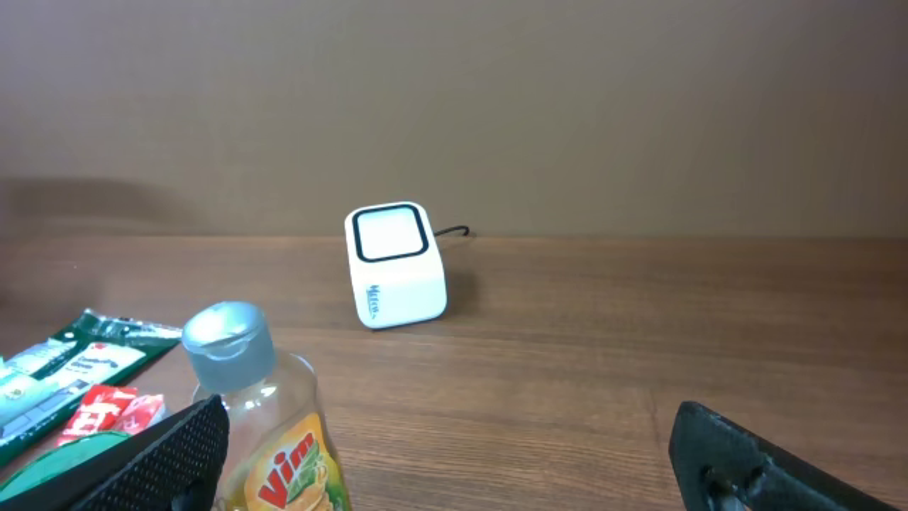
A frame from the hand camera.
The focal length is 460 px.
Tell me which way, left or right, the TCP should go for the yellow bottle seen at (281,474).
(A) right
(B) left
B
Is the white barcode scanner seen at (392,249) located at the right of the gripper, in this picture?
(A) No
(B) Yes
A
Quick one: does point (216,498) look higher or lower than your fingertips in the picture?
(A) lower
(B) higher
A
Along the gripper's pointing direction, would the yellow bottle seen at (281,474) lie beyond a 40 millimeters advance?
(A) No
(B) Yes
B
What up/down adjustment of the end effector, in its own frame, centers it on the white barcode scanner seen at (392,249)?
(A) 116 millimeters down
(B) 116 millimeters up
A
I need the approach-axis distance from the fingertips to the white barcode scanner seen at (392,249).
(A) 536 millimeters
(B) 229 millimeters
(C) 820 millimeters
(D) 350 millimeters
D
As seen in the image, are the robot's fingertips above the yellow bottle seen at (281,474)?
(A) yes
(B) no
A
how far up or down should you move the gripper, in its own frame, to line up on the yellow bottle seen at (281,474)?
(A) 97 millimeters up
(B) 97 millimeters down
B
